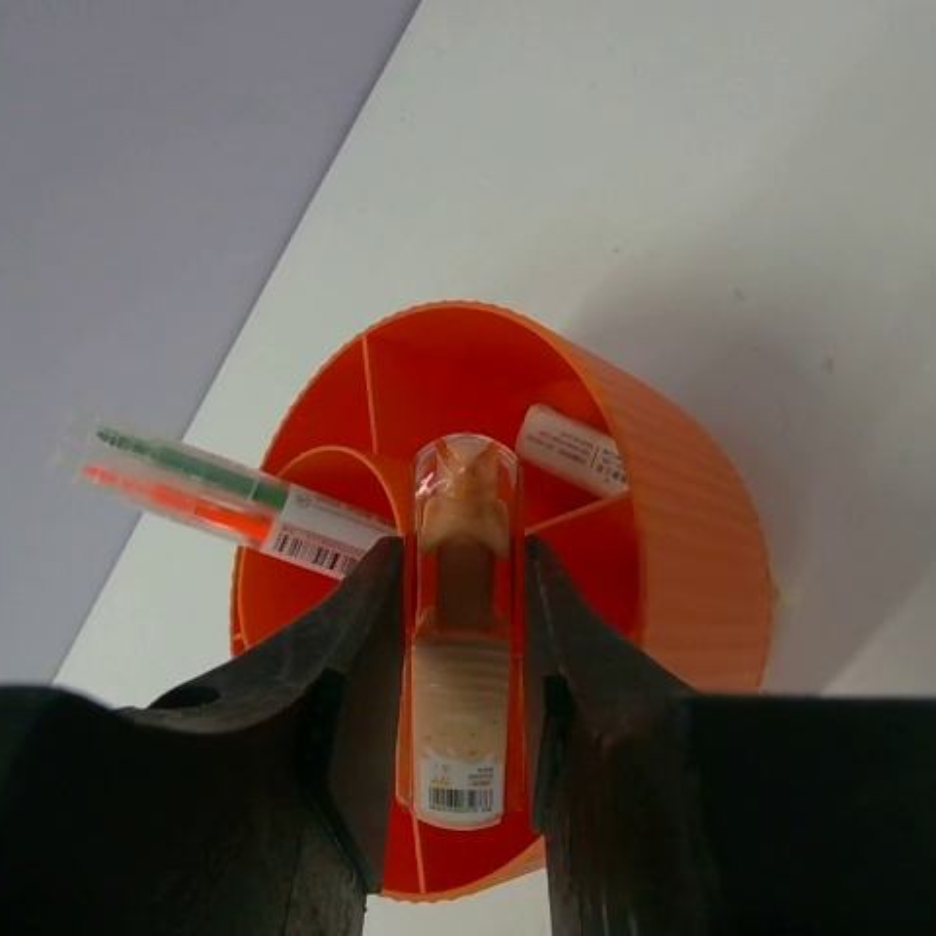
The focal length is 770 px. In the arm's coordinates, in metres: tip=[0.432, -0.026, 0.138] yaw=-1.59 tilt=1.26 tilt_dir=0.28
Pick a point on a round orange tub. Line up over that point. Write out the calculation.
Round orange tub: pixel (665, 556)
Where the gripper would land: (465, 560)
Error right in the picture ≈ 0.024 m
Error up in the picture ≈ 0.002 m
Picture right, in the arm's axes = (cos(yaw), sin(yaw)) = (cos(-1.59), sin(-1.59)) = (-0.019, -1.000)
Picture up, in the arm's axes = (-sin(yaw), cos(yaw)) = (1.000, -0.019)
Move = error right × picture right + error up × picture up = 0.024 × (-0.019, -1.000) + 0.002 × (1.000, -0.019) = (0.002, -0.024) m
Goal = tip + move = (0.432, -0.026) + (0.002, -0.024) = (0.434, -0.050) m
Distance to move = √(0.002² + (-0.024)²) = 0.024 m
Lined up to begin with (within 0.02 m)? 0.024 ≥ 0.02, so no
